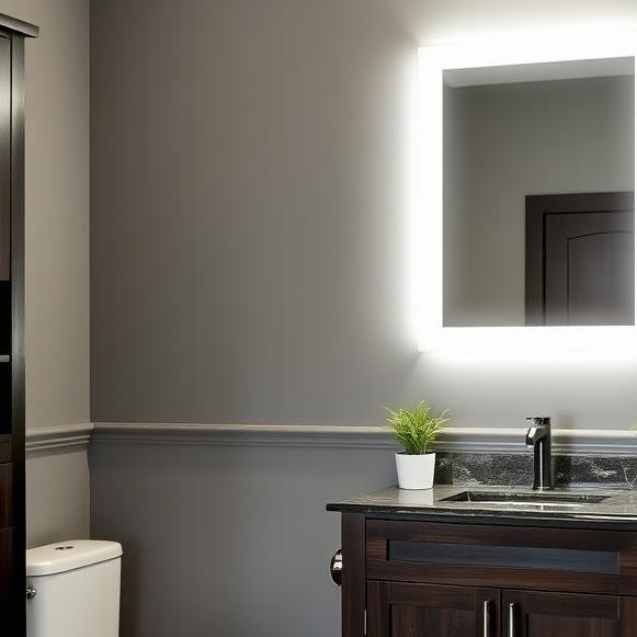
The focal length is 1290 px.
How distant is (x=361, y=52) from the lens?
3.43 meters

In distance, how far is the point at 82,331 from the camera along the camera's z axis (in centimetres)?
368

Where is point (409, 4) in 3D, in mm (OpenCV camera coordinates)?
(237, -807, 3376)

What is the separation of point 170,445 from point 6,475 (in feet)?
2.64

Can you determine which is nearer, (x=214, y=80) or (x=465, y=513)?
(x=465, y=513)

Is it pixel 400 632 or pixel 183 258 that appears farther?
pixel 183 258

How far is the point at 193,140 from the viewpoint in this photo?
3.61 metres

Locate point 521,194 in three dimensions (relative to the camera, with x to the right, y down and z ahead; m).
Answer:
(0.51, -0.31, 3.23)

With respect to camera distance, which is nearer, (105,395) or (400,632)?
(400,632)

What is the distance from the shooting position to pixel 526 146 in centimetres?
323

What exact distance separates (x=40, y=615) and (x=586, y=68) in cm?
188

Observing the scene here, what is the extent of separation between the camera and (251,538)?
351 centimetres

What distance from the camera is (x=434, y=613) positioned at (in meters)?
2.81

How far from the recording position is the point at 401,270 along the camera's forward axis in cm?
337

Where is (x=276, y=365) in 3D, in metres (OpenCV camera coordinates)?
(-0.11, 0.13, 3.49)

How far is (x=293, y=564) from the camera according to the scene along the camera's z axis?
3463 millimetres

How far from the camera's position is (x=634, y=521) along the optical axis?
8.58 ft

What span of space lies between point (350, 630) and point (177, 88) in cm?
160

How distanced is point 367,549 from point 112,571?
31.7 inches

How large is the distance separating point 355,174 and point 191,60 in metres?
0.59

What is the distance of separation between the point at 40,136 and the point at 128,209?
31 cm
